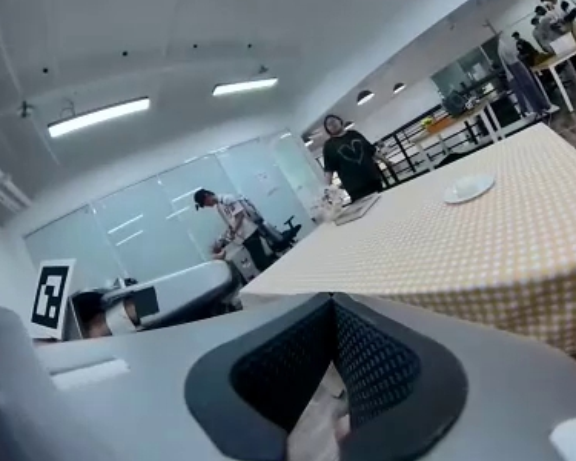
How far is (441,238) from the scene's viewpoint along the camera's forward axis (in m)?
0.444

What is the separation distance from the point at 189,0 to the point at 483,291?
11.864 feet

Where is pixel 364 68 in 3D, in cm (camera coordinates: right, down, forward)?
(124.0, -273.5, 314.2)

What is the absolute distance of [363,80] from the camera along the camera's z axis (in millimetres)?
3424

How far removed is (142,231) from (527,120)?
19.258 ft

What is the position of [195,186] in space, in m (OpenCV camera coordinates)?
(-1.517, -0.664, 3.720)

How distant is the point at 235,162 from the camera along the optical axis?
4.108 metres

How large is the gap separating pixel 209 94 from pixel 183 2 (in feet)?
6.168

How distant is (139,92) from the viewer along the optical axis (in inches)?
117.18

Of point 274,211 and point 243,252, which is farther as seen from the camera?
point 274,211

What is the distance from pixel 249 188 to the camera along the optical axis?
13.593 feet

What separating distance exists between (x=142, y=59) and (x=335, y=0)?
10.585 ft

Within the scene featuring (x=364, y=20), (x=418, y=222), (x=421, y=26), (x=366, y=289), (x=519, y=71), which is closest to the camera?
(x=366, y=289)

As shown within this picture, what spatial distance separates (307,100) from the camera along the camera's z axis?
430.1cm

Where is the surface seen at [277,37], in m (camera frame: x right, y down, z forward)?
(-0.333, -3.277, 3.166)

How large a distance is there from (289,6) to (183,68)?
193.5cm

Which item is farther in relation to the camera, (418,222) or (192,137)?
(192,137)

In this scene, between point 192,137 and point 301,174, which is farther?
point 301,174

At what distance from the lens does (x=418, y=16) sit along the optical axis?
6.846 ft

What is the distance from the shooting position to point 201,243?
3.583 metres

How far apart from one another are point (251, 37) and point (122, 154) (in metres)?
2.760

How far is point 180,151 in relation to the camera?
365.1cm

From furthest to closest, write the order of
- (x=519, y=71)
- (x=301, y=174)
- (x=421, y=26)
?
1. (x=301, y=174)
2. (x=421, y=26)
3. (x=519, y=71)
